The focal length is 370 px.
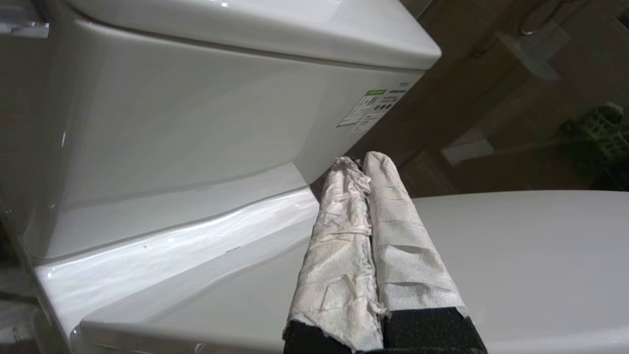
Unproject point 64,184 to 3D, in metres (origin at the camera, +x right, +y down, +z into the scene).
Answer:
(-0.175, 0.006, 0.267)

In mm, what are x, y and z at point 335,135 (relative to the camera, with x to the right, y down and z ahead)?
(28, -51, 462)

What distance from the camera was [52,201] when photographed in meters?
0.280

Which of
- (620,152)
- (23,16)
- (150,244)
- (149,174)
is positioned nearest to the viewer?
(23,16)

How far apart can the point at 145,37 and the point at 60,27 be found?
3.8 centimetres

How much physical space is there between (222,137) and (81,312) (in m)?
0.212

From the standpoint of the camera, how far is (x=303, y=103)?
1.142 ft

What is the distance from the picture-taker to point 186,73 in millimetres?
239

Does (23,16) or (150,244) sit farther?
(150,244)

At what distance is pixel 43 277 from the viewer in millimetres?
351

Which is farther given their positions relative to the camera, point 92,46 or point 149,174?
point 149,174

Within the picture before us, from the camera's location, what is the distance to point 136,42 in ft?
0.659

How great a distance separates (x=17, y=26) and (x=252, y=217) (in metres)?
0.353

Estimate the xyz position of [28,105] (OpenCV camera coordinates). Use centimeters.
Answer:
(-18.4, -4.6, 24.7)

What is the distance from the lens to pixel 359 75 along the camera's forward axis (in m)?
0.360

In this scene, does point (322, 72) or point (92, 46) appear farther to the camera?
point (322, 72)

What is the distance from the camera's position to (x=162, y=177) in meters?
0.326

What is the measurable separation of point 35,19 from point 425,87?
3.663ft

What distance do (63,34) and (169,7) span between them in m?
0.054

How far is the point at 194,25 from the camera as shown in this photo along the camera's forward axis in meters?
0.214

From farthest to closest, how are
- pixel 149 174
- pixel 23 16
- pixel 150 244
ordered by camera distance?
1. pixel 150 244
2. pixel 149 174
3. pixel 23 16

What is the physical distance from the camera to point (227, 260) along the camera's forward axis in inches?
17.37

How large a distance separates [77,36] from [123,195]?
16.0cm
